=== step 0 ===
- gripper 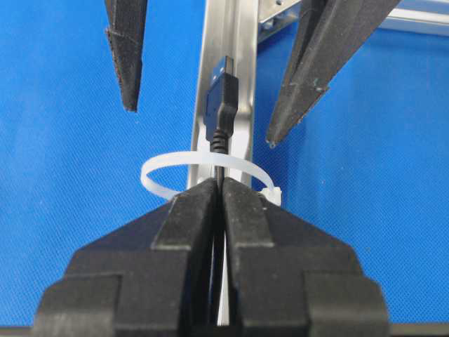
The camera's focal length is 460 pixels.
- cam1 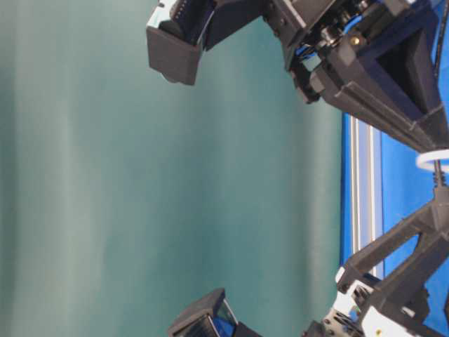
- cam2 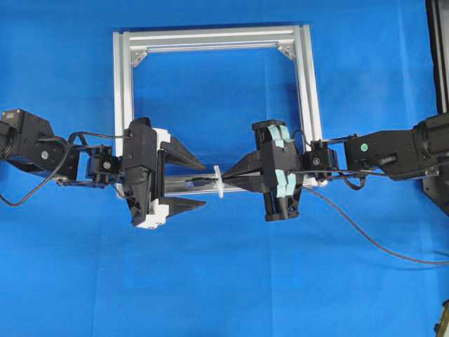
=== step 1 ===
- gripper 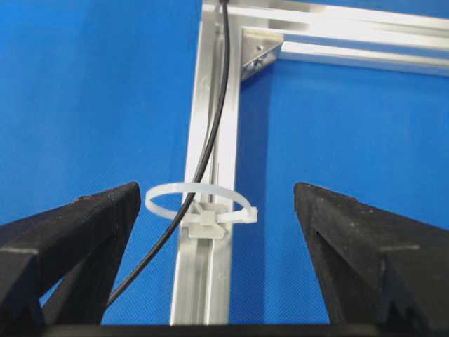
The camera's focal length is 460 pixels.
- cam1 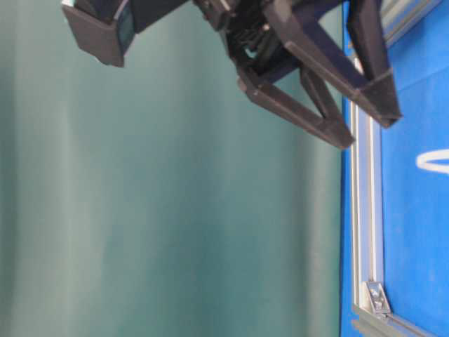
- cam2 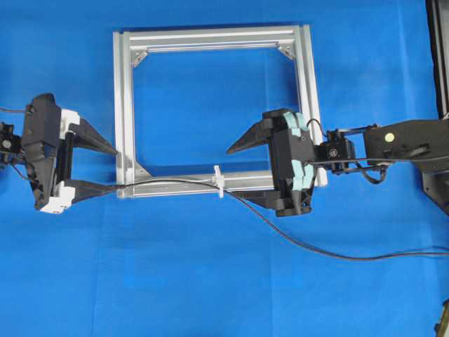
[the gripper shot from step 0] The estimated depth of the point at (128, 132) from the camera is 0.249m.
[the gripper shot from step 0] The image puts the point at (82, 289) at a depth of 0.071m.
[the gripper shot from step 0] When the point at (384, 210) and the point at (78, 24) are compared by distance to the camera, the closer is the point at (384, 210).
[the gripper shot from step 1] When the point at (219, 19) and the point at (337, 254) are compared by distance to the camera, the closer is the point at (337, 254).
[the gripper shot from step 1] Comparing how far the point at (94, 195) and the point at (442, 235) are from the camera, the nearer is the point at (442, 235).
